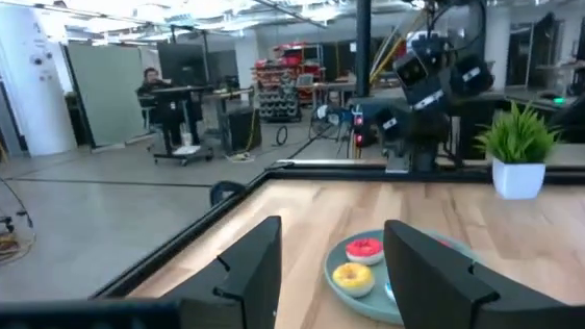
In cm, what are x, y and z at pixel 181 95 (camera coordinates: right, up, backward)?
(-126.9, 79.2, -394.1)

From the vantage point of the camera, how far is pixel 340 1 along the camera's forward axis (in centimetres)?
429.3

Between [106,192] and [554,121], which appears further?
[106,192]

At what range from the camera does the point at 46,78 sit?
4.028 m

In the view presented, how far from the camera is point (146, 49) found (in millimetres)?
4556

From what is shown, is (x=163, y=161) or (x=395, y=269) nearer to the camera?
(x=395, y=269)

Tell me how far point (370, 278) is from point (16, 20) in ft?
16.097

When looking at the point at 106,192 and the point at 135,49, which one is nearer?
the point at 106,192

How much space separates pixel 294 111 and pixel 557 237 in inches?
163.54

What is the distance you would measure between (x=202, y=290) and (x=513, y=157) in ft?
2.113

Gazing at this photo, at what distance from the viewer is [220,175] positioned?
122.31 inches

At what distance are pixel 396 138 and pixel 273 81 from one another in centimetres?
398.4

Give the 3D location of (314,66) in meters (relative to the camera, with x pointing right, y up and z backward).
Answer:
(0.289, 1.250, -4.321)

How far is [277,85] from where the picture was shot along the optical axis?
445.7 centimetres

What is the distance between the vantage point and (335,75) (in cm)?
432.0

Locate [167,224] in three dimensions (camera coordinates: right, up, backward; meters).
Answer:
(-0.857, -0.411, -2.328)

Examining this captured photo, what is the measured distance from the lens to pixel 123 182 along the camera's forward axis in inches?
124.64

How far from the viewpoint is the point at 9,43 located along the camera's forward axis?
3770mm

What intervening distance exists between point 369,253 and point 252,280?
332 millimetres

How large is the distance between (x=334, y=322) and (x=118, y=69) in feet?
15.713

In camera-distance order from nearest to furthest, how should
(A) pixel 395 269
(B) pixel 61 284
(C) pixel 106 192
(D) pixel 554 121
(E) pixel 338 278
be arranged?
(A) pixel 395 269 → (E) pixel 338 278 → (D) pixel 554 121 → (B) pixel 61 284 → (C) pixel 106 192

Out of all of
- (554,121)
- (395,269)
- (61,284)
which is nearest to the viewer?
(395,269)

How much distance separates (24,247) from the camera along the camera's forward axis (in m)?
2.218
